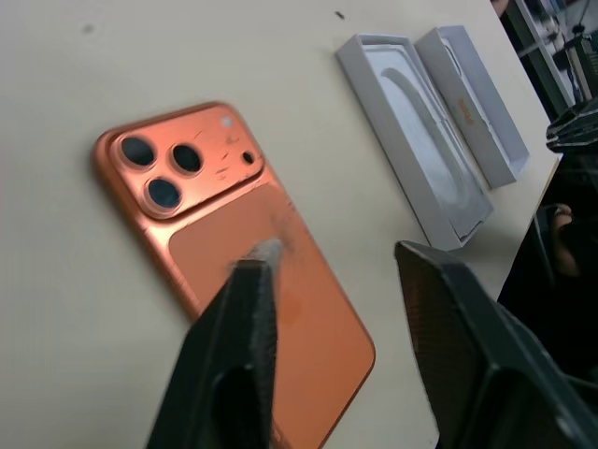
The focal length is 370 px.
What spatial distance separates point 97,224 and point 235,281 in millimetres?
94

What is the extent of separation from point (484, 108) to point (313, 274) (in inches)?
15.05

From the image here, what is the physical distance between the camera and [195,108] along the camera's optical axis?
0.17m

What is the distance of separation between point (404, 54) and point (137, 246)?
0.30m

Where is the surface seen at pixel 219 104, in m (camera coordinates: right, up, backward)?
(-0.040, 0.061, -0.184)

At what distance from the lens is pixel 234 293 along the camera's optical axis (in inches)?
2.85

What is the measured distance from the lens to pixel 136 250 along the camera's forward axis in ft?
0.49

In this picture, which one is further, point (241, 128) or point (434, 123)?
point (434, 123)

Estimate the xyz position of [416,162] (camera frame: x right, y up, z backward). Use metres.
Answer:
(0.089, 0.048, -0.278)

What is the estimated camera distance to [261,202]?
0.18 meters

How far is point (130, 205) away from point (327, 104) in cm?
16.9

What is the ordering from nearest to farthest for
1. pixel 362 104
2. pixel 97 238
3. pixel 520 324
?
pixel 520 324 < pixel 97 238 < pixel 362 104

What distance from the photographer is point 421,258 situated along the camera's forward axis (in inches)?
3.23

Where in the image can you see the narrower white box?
[471,94]

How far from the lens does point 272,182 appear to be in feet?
0.63

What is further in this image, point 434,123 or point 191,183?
point 434,123

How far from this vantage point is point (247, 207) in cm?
17.8

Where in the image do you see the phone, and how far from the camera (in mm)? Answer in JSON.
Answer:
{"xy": [209, 219], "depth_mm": 162}

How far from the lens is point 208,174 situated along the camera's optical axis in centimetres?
16.8
